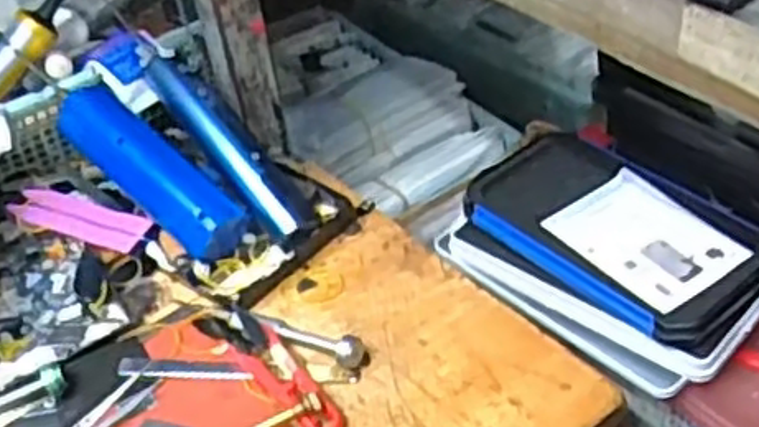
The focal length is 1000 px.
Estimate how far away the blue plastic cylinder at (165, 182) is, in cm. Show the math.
Edge pixels: (68, 93), (236, 249)
Physical size ~ 13.7 cm
Apparent size = sqrt((236 - 68)**2 + (249 - 93)**2) = 229 px
Distance = focal length * physical size / apparent size = 1000 * 13.7 / 229 = 59.8 cm
